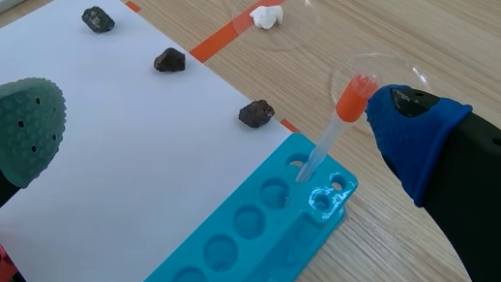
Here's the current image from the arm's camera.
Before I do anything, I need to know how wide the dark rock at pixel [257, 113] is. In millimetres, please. 25 mm.
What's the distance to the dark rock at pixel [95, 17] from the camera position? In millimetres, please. 372 mm.
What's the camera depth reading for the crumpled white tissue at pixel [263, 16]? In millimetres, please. 389 mm.
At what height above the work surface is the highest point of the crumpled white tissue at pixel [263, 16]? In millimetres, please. 15 mm.
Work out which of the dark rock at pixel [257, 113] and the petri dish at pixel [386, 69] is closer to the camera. The dark rock.
